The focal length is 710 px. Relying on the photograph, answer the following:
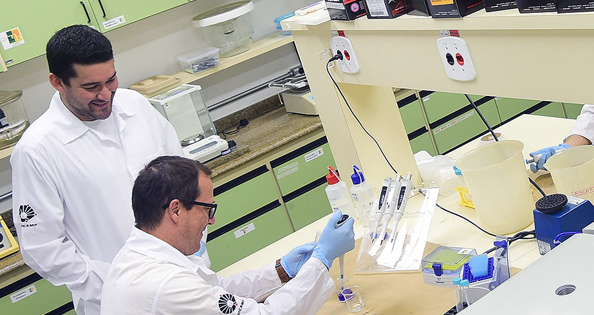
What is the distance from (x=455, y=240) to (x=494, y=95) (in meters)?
0.49

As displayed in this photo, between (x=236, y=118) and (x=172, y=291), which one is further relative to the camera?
(x=236, y=118)

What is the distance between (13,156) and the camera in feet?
8.28

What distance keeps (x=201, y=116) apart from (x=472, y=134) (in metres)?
1.68

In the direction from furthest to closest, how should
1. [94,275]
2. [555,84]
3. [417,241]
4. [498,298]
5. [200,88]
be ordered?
1. [200,88]
2. [94,275]
3. [417,241]
4. [555,84]
5. [498,298]

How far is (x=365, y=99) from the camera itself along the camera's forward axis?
2.40m

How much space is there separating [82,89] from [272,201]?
1558mm

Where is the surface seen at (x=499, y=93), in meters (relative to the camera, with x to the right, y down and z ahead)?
(0.48, -0.15, 1.66)

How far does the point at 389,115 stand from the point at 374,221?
505 millimetres

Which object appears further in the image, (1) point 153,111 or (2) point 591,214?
(1) point 153,111

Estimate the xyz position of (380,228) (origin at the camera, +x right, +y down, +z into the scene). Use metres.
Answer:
(0.24, 0.21, 2.06)

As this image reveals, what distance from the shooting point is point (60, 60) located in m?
2.32

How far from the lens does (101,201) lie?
255cm

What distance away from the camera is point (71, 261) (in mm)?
2496

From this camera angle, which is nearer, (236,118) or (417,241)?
(417,241)

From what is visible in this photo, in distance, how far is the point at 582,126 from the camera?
2448mm

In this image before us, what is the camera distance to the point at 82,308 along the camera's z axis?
2669 millimetres

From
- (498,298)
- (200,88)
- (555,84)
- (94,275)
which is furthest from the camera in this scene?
(200,88)

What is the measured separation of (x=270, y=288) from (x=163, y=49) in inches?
93.4

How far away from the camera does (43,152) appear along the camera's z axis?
97.2 inches

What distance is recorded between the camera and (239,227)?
369cm

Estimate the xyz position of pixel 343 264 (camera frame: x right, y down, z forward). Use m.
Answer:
(0.14, 0.31, 2.06)

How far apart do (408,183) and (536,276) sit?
2.84 ft
